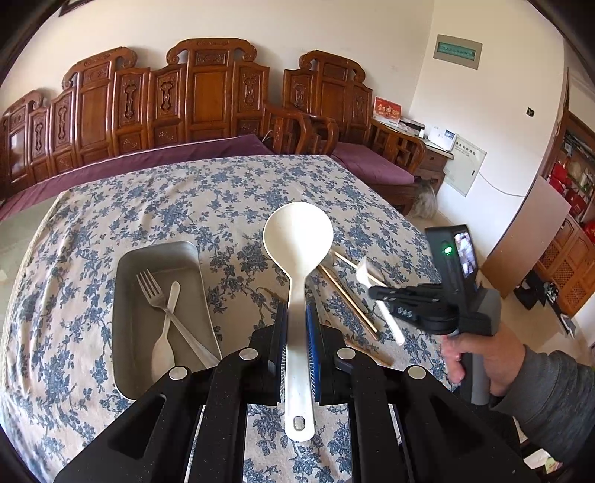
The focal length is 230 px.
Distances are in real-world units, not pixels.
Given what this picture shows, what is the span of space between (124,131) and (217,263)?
1.18 m

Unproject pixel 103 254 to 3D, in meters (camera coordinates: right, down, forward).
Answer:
(-0.354, 0.003, 0.307)

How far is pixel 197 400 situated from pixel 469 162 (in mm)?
1974

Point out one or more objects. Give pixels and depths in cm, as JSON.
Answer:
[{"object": "small white spoon", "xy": [164, 334], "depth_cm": 23.0}, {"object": "large white ladle", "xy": [297, 238], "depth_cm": 17.1}, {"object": "cabinet", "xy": [439, 155], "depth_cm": 137.7}, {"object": "grey metal tray", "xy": [123, 297], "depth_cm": 23.3}, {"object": "metal fork", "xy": [157, 294], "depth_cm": 27.1}]

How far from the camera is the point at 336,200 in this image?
1.859ft

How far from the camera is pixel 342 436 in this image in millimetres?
192

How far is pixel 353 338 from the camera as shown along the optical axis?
11.56 inches

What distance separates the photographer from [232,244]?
388mm

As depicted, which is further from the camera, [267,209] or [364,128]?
[364,128]

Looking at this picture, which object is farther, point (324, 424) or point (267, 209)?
point (267, 209)

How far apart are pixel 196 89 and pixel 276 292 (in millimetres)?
1244

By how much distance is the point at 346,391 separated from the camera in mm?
65

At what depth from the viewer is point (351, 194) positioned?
0.61 metres

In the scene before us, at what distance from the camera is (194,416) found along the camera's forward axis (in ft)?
0.19

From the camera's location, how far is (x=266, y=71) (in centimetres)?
102.4

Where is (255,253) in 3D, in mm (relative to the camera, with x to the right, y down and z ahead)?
(-70, 0, 381)

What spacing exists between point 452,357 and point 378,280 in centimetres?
20.4

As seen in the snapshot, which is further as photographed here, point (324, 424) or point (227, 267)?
point (227, 267)
